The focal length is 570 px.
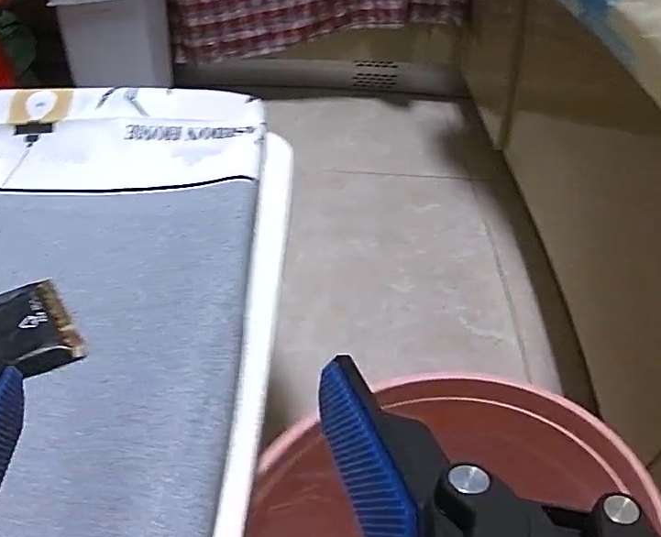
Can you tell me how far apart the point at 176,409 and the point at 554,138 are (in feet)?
1.980

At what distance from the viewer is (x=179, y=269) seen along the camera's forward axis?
1.024 feet

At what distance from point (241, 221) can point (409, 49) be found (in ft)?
3.131

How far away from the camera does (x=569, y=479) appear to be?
1.016 feet

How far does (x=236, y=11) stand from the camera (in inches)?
41.25

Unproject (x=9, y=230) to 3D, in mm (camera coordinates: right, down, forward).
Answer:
(-217, -25, 338)

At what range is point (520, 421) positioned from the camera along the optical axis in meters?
0.321

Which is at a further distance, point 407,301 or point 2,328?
point 407,301

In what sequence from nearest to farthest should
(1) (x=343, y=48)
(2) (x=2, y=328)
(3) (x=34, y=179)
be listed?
(2) (x=2, y=328) → (3) (x=34, y=179) → (1) (x=343, y=48)

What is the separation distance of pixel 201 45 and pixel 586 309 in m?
0.897

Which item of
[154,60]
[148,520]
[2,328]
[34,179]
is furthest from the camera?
[154,60]

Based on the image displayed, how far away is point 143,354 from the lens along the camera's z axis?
26.5 cm

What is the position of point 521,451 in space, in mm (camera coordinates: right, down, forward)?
(125, 112, 327)

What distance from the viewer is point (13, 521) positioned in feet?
0.624

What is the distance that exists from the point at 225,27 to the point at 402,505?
3.737ft

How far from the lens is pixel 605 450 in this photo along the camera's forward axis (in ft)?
0.956

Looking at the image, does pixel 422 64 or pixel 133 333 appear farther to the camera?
pixel 422 64

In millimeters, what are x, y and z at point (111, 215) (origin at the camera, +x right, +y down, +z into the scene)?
(-145, -35, 353)

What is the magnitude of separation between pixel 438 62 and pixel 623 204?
30.95 inches

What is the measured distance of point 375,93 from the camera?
4.089 ft

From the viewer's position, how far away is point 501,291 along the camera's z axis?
0.790 m

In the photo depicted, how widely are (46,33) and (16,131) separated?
2.444 ft
